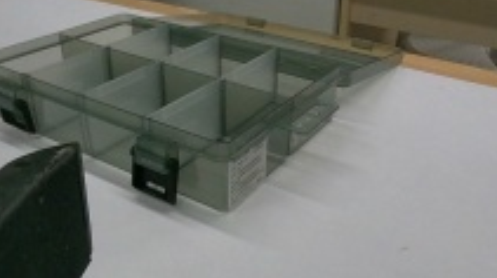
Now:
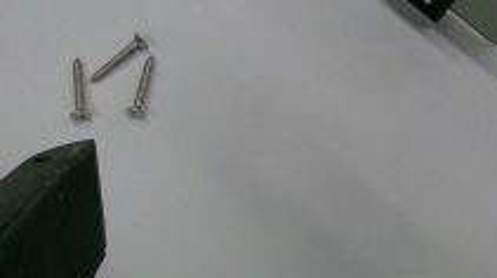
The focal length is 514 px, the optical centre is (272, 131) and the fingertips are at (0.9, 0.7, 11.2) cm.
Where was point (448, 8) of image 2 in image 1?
[177, 191]
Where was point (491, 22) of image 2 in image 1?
[214, 196]
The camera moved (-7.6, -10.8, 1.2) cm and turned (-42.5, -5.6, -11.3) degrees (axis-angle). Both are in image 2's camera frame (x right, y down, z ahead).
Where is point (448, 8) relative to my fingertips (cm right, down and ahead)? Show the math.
Same point in image 1: (177, 191)
Lens distortion: small
With the camera's turn undone = (177, 191) rotated by (42.5, 5.6, 11.3) degrees = (247, -257)
Shift in y = -257 − 8 = -265 px
Pixels from centre = -257 − 131 = -388 px
Depth = (focal length × move down − pixels from centre × move ahead) / shift = (514 × (-10.8) − (-388) × 1.2) / (-265) = (-5551.2 − (-465.6)) / (-265) = -5085.6 / (-265) = 19.2 cm
Right of the camera = (x − centre x) × depth / focal length = (448 − 272) × 19.2 / 514 = 6.6 cm
Down from the camera = (y − centre y) × depth / focal length = (8 − 131) × 19.2 / 514 = -4.6 cm
Offset = (right, down, depth) − fingertips = (6.6, -4.6, 19.2) − (0.9, 0.7, 11.2) = (5.7, -5.3, 8.0) cm
Is that point where the fingertips would close? no
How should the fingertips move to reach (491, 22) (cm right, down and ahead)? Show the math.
Same point in image 1: (214, 196)
Lens distortion: small
With the camera's turn undone = (214, 196) rotated by (42.5, 5.6, 11.3) degrees = (290, -240)
Shift in y = -240 − 22 = -262 px
Pixels from centre = -240 − 131 = -371 px
Depth = (focal length × move down − pixels from centre × move ahead) / shift = (514 × (-10.8) − (-371) × 1.2) / (-262) = (-5551.2 − (-445.2)) / (-262) = -5106 / (-262) = 19.5 cm
Right of the camera = (x − centre x) × depth / focal length = (491 − 272) × 19.5 / 514 = 8.3 cm
Down from the camera = (y − centre y) × depth / focal length = (22 − 131) × 19.5 / 514 = -4.1 cm
Offset = (right, down, depth) − fingertips = (8.3, -4.1, 19.5) − (0.9, 0.7, 11.2) = (7.4, -4.8, 8.3) cm
Is that point where the fingertips would close? no
